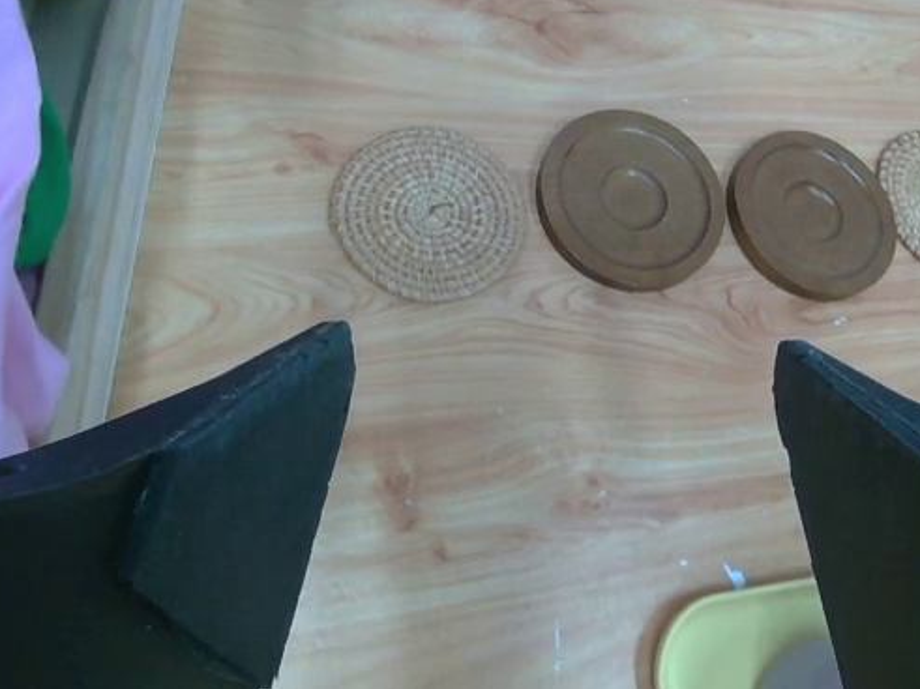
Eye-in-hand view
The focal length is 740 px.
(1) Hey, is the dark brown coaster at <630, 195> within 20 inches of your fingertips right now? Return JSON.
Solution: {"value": true}
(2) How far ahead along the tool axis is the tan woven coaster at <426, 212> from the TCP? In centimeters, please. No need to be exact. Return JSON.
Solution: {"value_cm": 18}
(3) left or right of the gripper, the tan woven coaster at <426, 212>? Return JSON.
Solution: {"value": "left"}
